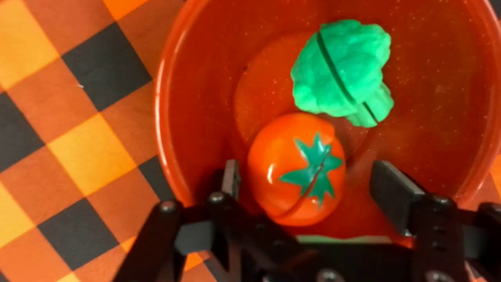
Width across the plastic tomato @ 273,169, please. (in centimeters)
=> I'd estimate 5.5 cm.
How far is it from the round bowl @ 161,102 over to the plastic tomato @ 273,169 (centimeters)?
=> Estimated: 6.7 cm.
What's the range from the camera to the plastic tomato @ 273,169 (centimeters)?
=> 15.5 cm.
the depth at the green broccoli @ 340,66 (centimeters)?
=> Close to 13.1 cm.
